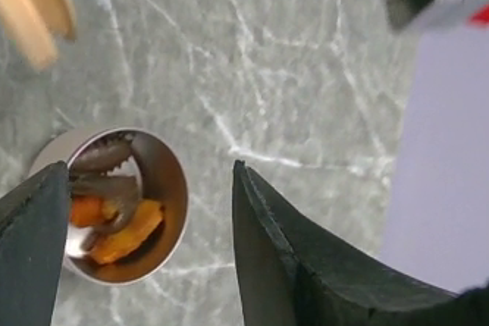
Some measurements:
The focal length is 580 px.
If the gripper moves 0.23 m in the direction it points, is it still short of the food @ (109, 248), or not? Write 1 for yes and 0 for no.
0
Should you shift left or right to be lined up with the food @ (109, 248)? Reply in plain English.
For the food @ (109, 248), it's left.
